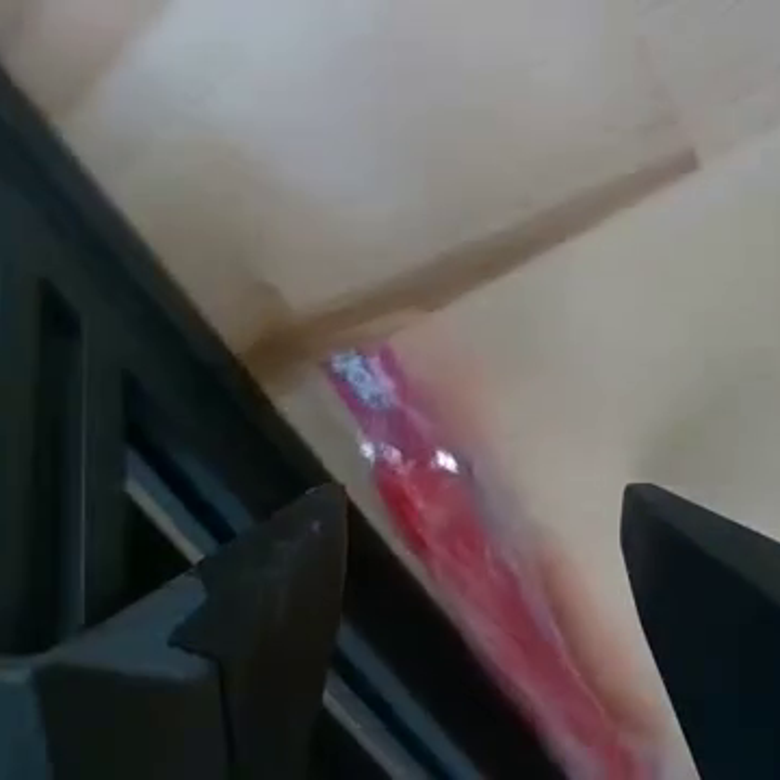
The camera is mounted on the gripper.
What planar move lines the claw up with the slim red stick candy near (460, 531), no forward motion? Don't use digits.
left: zero centimetres; down: two centimetres
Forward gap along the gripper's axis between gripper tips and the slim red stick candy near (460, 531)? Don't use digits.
three centimetres
